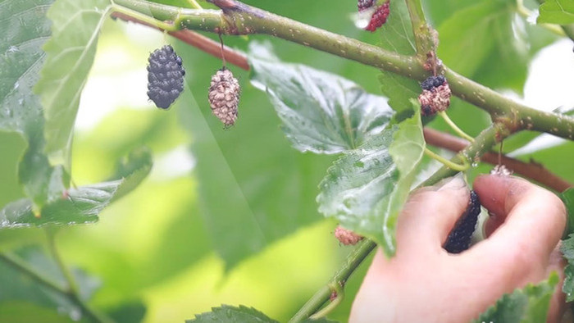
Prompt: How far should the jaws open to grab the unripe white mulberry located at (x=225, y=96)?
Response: The unripe white mulberry located at (x=225, y=96): about 1.1 centimeters.

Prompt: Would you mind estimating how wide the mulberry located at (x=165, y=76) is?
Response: My estimate is 1.4 centimeters.

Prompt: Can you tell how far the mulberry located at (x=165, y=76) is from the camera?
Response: 41.8 centimeters.

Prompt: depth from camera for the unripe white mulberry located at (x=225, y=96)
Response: Looks like 41.3 centimeters.

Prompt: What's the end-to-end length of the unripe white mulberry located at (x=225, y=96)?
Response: Estimated 2.2 centimeters.

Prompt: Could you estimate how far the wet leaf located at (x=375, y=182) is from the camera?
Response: The camera is 38.0 centimeters from the wet leaf located at (x=375, y=182).

